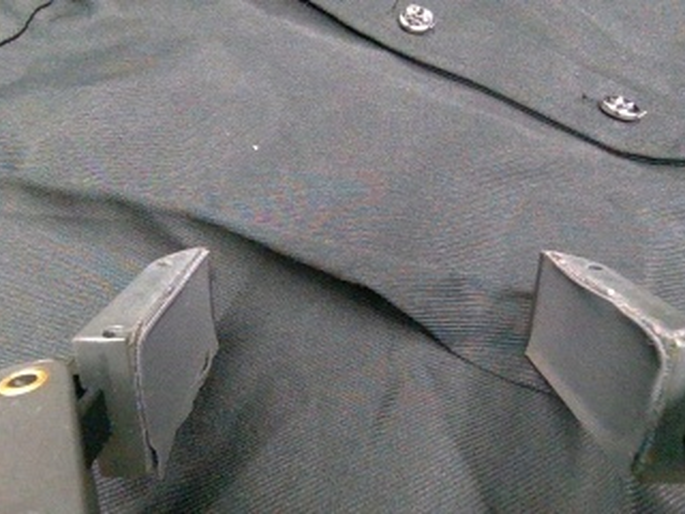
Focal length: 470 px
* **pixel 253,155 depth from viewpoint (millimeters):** 127
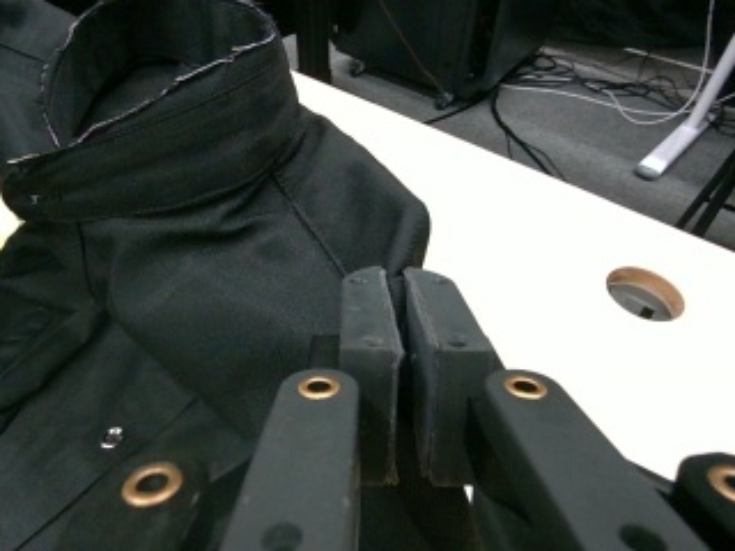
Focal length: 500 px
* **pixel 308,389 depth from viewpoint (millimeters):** 70
